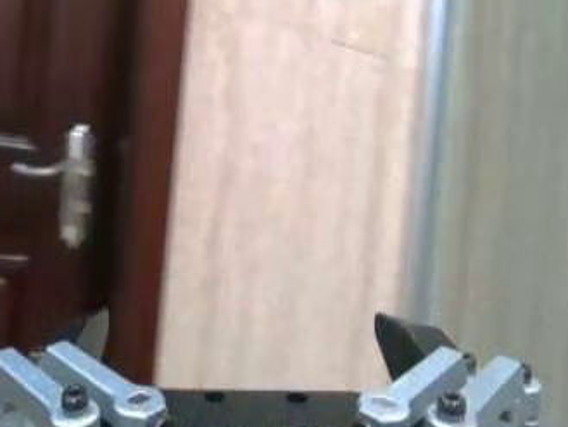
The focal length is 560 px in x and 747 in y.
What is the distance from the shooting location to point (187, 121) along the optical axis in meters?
0.875

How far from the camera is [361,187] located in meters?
1.068

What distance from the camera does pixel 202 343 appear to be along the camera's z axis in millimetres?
924

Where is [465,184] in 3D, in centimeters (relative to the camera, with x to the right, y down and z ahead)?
(33.1, -4.4, 108.7)

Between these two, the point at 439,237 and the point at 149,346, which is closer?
the point at 149,346

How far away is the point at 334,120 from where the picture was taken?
1024mm

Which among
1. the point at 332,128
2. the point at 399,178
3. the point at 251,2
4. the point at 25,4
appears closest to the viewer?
the point at 25,4

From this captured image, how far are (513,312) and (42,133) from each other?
80.1cm

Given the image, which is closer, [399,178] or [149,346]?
[149,346]

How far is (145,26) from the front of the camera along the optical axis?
81.6 cm

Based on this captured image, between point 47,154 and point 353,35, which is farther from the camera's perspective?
point 353,35

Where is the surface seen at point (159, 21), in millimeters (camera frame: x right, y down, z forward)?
(-188, -218, 819)

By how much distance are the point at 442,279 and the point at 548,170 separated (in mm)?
239

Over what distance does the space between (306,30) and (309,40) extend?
0.015m

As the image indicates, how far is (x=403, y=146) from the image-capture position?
1112mm

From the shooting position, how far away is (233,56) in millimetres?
909

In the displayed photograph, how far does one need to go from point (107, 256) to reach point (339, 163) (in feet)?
1.409

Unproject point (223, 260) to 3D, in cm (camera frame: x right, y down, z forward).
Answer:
(-10.1, 5.6, 92.9)

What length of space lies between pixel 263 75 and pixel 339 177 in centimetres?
20.7

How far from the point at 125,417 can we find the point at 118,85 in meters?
0.797

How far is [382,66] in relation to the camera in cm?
107.1

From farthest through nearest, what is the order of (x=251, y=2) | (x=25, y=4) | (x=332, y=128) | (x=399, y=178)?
(x=399, y=178)
(x=332, y=128)
(x=251, y=2)
(x=25, y=4)

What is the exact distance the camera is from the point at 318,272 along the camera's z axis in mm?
1031
